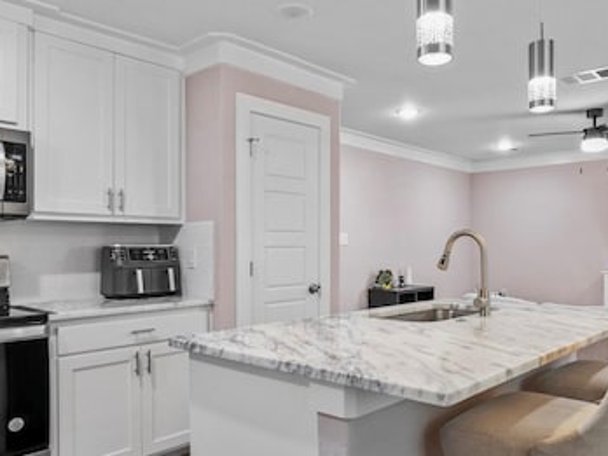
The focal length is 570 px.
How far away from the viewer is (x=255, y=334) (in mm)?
1778

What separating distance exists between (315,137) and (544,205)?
14.2ft

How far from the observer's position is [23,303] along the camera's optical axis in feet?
10.4

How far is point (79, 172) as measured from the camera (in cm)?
313

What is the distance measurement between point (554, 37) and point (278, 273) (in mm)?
2120

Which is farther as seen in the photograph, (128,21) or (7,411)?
(128,21)

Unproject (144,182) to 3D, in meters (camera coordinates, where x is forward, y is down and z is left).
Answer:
(3.37, -0.26, 0.92)

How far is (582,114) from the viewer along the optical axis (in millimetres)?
4873

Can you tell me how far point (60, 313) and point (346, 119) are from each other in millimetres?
3274

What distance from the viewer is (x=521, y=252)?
715cm

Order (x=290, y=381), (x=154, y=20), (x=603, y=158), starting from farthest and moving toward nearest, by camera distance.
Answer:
(x=603, y=158), (x=154, y=20), (x=290, y=381)

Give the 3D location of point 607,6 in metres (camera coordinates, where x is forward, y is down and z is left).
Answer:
(2.69, -1.09, -1.49)

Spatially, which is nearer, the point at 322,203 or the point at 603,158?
the point at 322,203

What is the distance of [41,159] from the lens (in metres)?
2.99

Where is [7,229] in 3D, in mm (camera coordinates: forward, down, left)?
(3150, 13, 1567)

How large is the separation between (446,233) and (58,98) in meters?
5.20

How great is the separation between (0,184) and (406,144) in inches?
178

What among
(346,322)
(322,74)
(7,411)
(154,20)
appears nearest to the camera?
(346,322)

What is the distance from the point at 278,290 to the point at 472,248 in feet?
15.0

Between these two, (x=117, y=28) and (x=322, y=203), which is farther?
(x=322, y=203)

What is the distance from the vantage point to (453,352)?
1.50 m

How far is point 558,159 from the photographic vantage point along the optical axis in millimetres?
6845

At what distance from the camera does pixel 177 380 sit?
3165 mm
